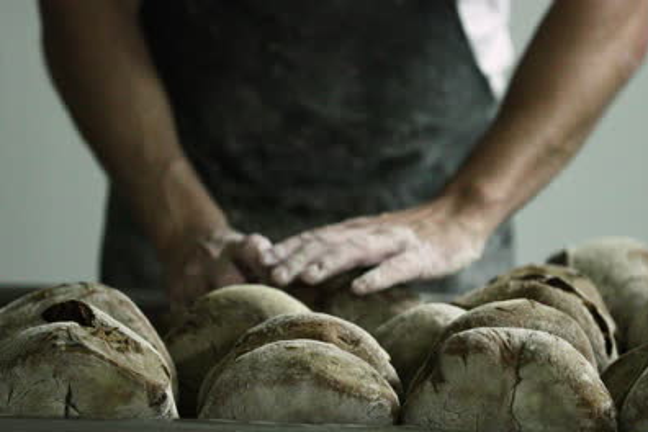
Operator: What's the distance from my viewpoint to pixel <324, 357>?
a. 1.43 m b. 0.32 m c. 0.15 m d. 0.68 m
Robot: a
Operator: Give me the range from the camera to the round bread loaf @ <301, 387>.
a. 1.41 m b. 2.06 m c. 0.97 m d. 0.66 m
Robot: a
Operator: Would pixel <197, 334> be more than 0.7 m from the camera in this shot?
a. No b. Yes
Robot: b
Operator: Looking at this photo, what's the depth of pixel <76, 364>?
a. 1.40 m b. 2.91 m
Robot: a
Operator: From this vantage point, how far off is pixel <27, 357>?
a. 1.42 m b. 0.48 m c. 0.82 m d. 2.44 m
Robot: a
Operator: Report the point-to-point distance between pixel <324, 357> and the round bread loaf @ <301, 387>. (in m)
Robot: 0.03 m.
